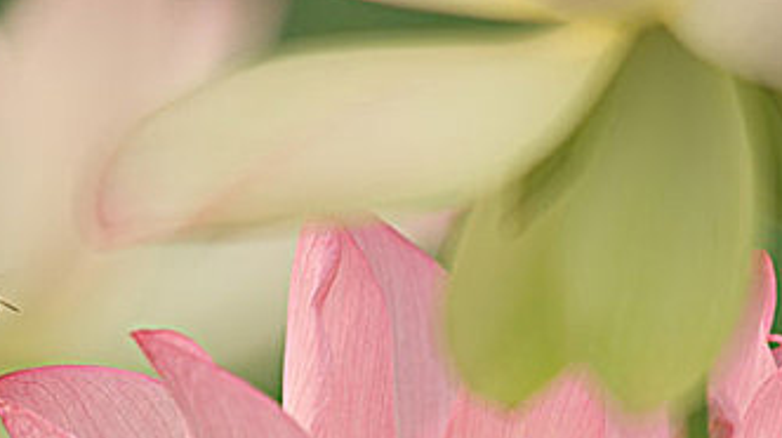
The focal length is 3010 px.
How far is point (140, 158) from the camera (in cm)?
41.9
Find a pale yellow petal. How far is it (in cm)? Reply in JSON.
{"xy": [354, 133], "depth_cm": 41.9}
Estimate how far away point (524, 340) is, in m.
0.421
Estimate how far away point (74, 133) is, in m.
0.647
